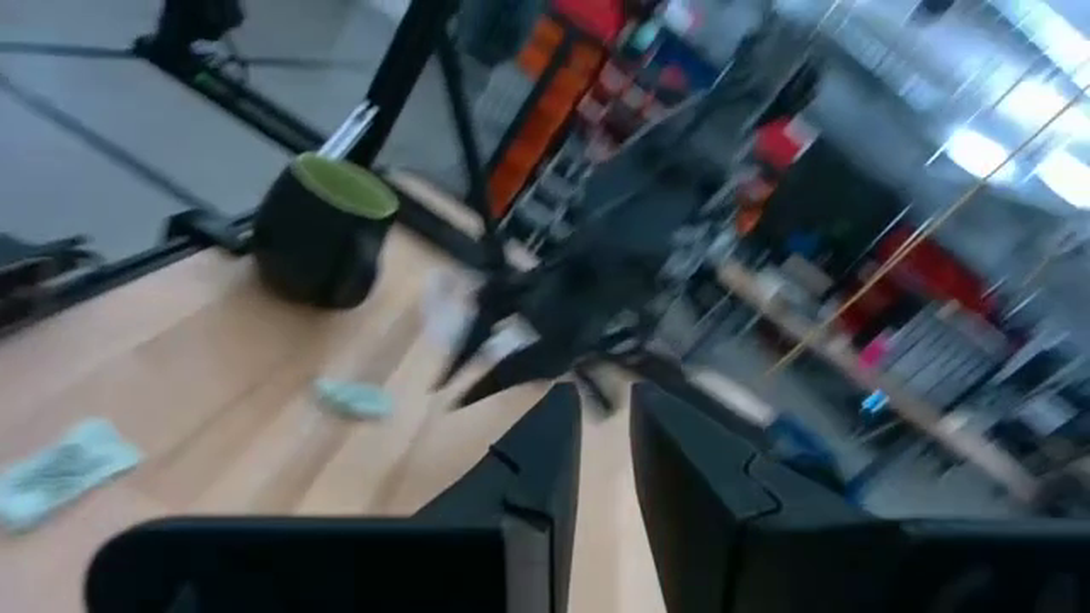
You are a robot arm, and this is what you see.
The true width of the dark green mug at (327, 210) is 9.7 centimeters.
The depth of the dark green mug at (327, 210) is 42.5 centimeters.
